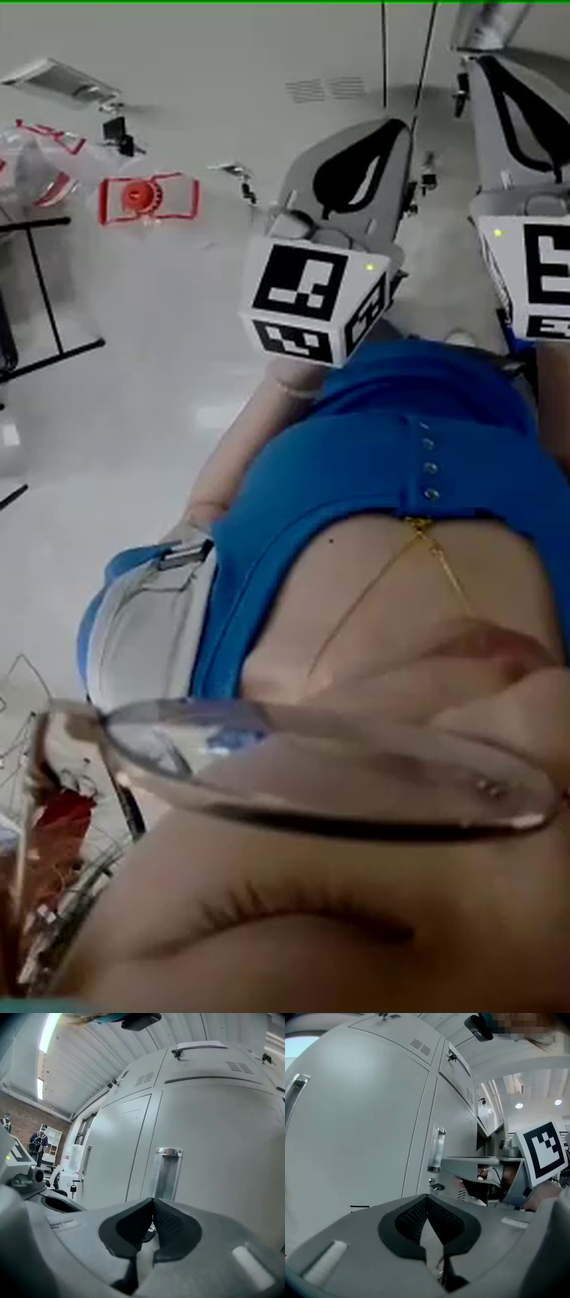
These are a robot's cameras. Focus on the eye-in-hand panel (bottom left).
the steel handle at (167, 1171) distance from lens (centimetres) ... 12.1
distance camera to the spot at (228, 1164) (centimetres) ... 7.6
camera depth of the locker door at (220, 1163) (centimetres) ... 8.2
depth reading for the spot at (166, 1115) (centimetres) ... 14.6
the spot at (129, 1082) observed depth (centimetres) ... 27.7
